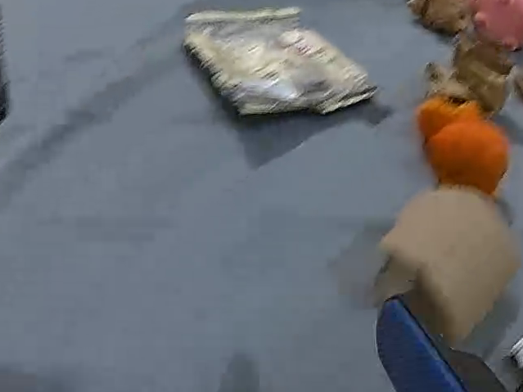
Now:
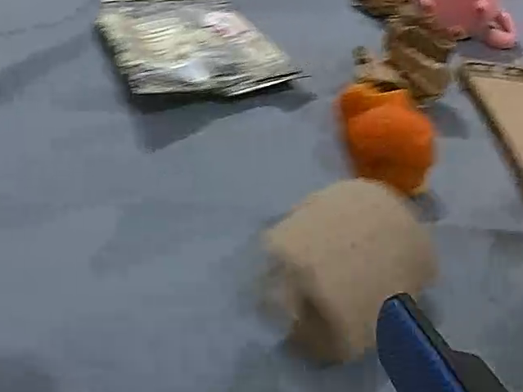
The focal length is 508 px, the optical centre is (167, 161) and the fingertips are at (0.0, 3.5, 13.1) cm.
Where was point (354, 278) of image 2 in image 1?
[461, 277]
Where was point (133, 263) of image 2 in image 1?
[251, 272]
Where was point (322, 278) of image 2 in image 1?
[438, 278]
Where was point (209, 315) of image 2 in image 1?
[331, 317]
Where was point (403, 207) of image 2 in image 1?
[490, 211]
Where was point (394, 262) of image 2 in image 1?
[487, 262]
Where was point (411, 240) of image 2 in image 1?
[497, 241]
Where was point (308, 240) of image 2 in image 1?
[421, 243]
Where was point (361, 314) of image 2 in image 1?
[469, 311]
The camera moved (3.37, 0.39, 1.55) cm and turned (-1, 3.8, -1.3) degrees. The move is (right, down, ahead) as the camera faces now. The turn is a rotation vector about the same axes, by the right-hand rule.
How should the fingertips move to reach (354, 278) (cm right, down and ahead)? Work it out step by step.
Same point in image 1: (461, 277)
Lens distortion: too large to triangulate
Depth: about 14.4 cm
Right of the camera: about 5.7 cm
Down from the camera: about 3.6 cm
From the fingertips = (right, down, depth) - fingertips = (5.7, 3.6, 14.4) - (0.0, 3.5, 13.1) = (5.7, 0.1, 1.3) cm
Would closing now pinch that exact spot? no
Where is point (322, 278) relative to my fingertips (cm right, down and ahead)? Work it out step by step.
Same point in image 1: (438, 278)
Lens distortion: too large to triangulate
Depth: about 14.3 cm
Right of the camera: about 4.6 cm
Down from the camera: about 3.5 cm
From the fingertips = (right, down, depth) - fingertips = (4.6, 3.5, 14.3) - (0.0, 3.5, 13.1) = (4.6, 0.0, 1.2) cm
Would closing now pinch that exact spot? maybe
